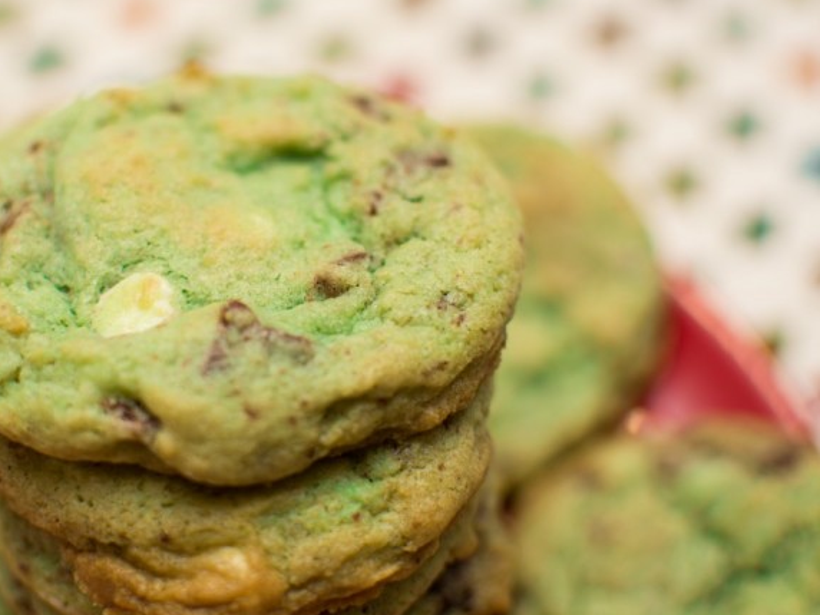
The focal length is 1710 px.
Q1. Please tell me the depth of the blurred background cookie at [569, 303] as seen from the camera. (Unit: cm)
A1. 27.8

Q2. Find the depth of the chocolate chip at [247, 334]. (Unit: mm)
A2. 187

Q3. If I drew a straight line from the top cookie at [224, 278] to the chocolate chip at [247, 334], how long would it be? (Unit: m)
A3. 0.011

